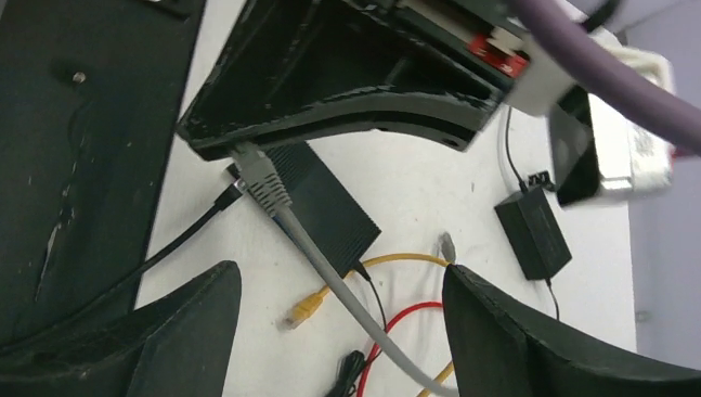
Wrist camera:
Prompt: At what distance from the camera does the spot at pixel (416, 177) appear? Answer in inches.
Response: Somewhere near 20.6 inches.

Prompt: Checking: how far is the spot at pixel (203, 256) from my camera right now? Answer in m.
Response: 0.383 meters or so.

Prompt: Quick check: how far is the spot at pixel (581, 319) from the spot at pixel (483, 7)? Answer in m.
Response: Best guess: 0.594 meters.

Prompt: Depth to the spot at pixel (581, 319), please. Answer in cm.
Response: Approximately 63.3 centimeters.

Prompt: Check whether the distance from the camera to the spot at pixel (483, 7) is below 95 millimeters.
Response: no

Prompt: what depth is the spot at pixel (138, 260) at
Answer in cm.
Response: It's about 35.6 centimeters away.

